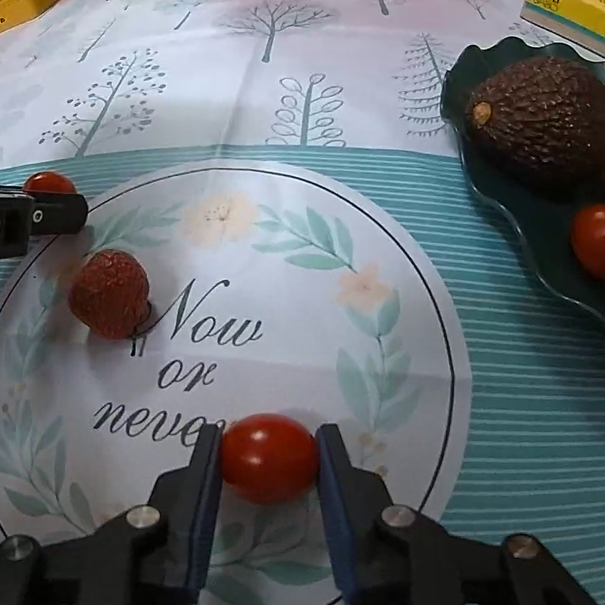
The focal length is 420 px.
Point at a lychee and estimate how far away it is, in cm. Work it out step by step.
Location: (110, 294)
Endpoints: (86, 325), (142, 264)
Size in the image = sqrt((142 - 86)**2 + (325 - 264)**2) = 83 px
Actual size ~ 2.9 cm
Distance from the camera = focal length * actual size / size in the image = 420 * 2.9 / 83 = 14.7 cm
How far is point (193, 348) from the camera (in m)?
0.147
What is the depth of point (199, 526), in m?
0.075
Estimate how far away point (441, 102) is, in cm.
15.8
